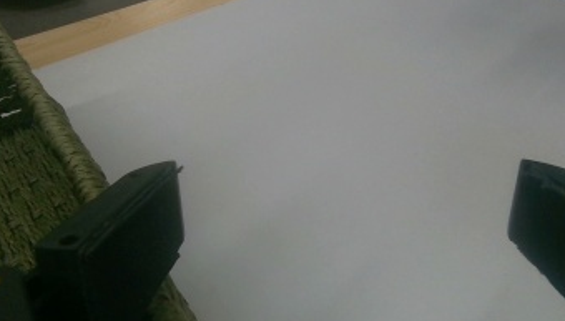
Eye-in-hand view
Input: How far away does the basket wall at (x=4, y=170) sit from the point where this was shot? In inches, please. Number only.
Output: 10.2
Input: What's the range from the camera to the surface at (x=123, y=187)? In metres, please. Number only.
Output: 0.078
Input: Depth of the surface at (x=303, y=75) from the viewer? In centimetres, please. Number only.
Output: 34.8
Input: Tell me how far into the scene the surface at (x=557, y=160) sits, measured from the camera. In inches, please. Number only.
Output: 11.2
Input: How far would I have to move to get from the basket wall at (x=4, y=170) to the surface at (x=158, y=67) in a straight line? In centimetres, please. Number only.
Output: 15.1
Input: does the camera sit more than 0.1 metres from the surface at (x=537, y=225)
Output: No.
